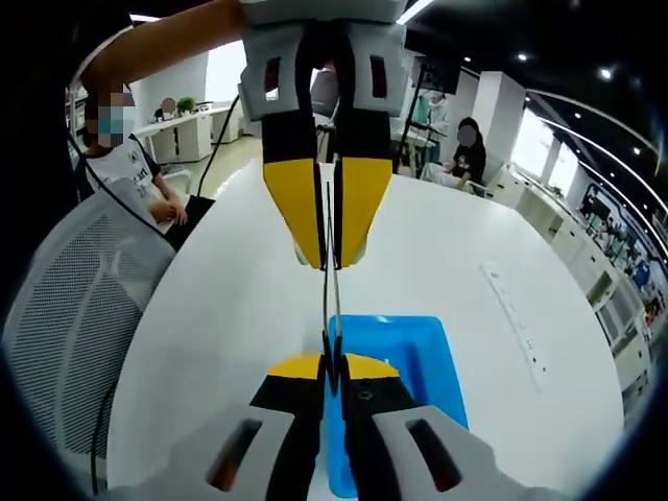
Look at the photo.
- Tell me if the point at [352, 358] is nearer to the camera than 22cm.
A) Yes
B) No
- A) Yes
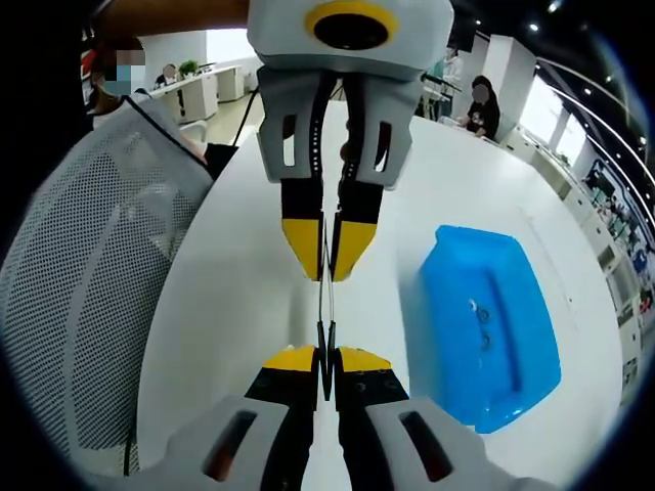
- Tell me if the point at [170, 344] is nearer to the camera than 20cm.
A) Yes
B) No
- A) Yes
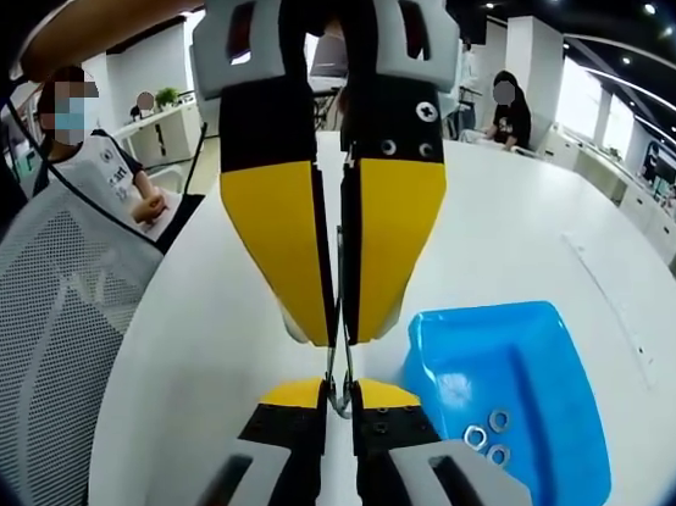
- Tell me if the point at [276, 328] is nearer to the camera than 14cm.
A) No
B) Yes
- A) No
